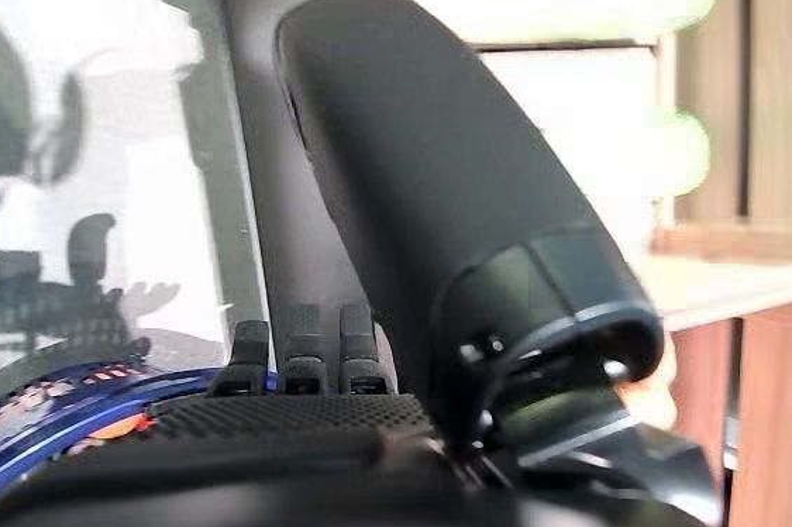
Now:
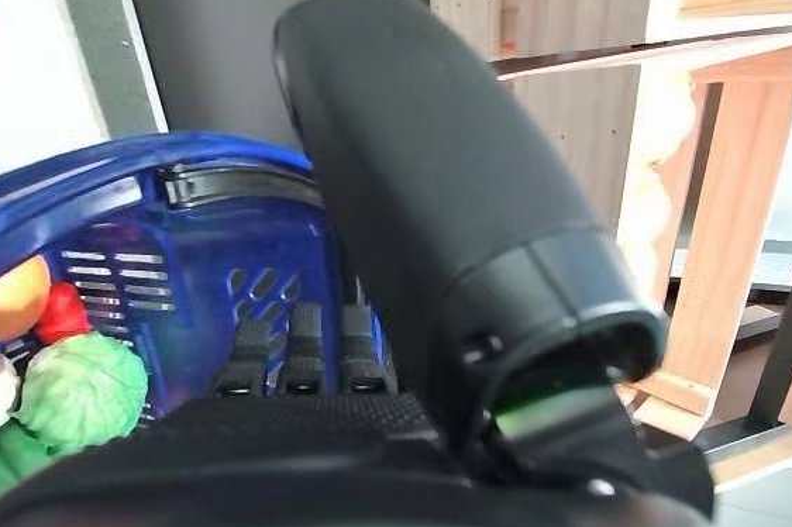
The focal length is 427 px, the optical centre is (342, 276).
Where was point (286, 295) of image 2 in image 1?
hidden
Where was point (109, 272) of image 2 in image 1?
hidden
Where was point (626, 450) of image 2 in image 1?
on the gripper
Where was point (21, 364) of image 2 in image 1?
hidden
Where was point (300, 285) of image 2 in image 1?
hidden
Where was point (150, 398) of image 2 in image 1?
hidden
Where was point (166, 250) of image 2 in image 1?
hidden
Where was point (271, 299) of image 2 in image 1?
hidden
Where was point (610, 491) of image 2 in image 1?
on the gripper
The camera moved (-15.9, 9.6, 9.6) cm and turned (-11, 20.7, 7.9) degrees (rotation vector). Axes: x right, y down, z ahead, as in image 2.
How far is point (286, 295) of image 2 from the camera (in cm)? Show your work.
In image 1: hidden, so can't triangulate
Depth by eye ≈ 32.1 cm
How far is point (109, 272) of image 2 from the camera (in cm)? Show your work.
In image 1: hidden, so can't triangulate
Depth by eye ≈ 36.6 cm
